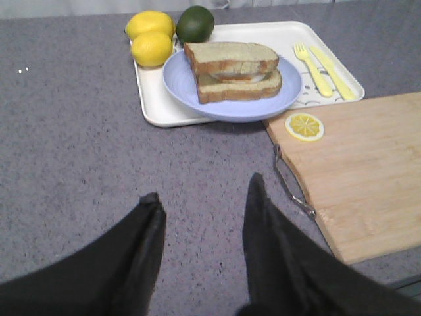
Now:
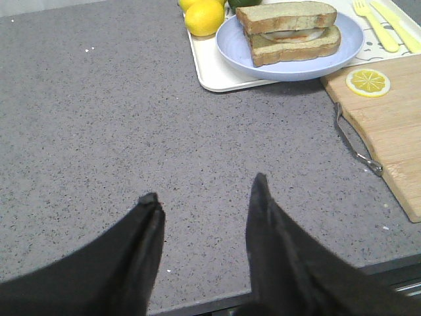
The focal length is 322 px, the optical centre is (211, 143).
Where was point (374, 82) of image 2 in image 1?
[310, 127]
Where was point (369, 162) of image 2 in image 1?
[303, 205]
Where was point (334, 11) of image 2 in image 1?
[276, 57]
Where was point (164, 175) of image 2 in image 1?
[99, 216]
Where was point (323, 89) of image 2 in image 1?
[265, 129]
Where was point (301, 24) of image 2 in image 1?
[246, 68]
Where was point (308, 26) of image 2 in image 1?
[252, 71]
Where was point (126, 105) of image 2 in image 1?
[61, 136]
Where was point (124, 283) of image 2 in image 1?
on the gripper
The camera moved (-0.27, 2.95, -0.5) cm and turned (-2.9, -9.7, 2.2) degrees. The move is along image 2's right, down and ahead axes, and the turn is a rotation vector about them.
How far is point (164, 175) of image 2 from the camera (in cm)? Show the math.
In image 1: (99, 216)
Lens distortion: small
Corrected for the turn = (99, 216) rotated by (2.9, 9.7, -2.2) degrees = (160, 199)
Shift in y = 199 - 175 = 24 px
Pixels from centre = 199 - 143 = 56 px
Depth = (focal length × move down - pixels from centre × move ahead) / shift = (322 × 2.95 - 56 × (-0.5)) / 24 = (949.9 - (-28)) / 24 = 977.9 / 24 = 40.7 cm
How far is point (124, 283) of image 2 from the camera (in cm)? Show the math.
In image 1: it moves with the camera, so can't triangulate
Estimated depth ≈ 7.5 cm
